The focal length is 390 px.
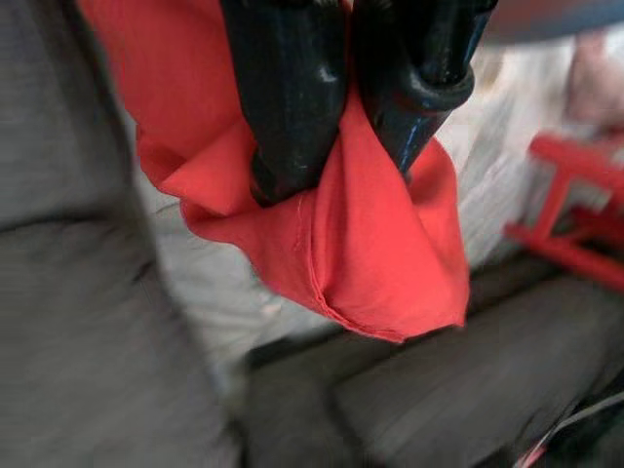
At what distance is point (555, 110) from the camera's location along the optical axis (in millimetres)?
1071

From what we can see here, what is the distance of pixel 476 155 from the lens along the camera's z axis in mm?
1034

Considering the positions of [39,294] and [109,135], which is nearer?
[39,294]

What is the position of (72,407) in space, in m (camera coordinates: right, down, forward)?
(-0.142, 0.103, 0.226)

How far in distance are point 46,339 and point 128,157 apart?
0.565 ft

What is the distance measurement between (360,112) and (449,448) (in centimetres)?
99.4

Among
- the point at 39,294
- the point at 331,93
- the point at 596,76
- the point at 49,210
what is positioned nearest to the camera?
the point at 331,93

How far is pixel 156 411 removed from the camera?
0.826 ft

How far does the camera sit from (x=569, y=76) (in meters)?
0.964

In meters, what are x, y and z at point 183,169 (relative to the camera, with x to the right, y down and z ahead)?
(-0.033, -0.016, 0.099)

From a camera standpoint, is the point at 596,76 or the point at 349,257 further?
the point at 596,76

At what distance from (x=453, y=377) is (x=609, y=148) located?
0.902m

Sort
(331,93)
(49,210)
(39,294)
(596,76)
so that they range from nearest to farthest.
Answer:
(331,93)
(39,294)
(49,210)
(596,76)

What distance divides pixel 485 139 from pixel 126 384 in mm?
1021

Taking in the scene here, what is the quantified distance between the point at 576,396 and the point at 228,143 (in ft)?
3.930

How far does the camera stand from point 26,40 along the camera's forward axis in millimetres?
239

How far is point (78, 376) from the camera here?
22.7 cm

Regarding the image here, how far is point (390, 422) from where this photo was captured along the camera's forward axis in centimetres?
83.9

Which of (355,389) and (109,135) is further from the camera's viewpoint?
(355,389)

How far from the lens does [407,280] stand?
72 millimetres

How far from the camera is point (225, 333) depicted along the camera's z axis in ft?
3.275

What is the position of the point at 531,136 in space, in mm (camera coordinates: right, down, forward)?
(617, -271, 1087)

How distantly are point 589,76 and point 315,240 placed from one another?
3.568ft
